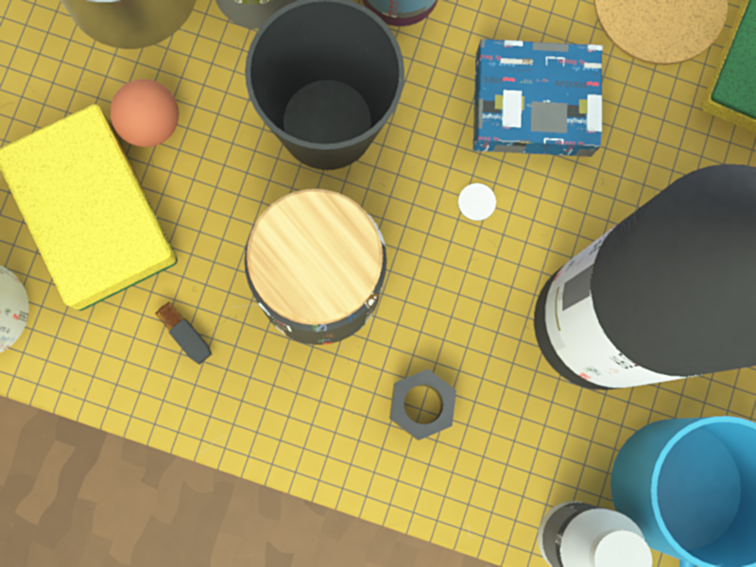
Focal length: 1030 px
Would you say the nut seen at (443,396) sits under 0.84 metres away from the camera? True or false?
true

Quick one: depth of the plug seen at (184,334)?
0.647 metres

What is the depth value of the spot at (556,127)?
0.659 metres

Between the spot at (650,216) and the ball seen at (145,112), which is at greater depth?
the ball seen at (145,112)

What's the additional depth of the sponge seen at (85,208) compared with the spot at (640,270)?
0.203 metres

What distance is there between the nut seen at (443,396) and the plug seen at (184,334)?
0.167 metres

Distance of the sponge seen at (85,208) relative to the ball seen at (145,112)?
0.070 metres

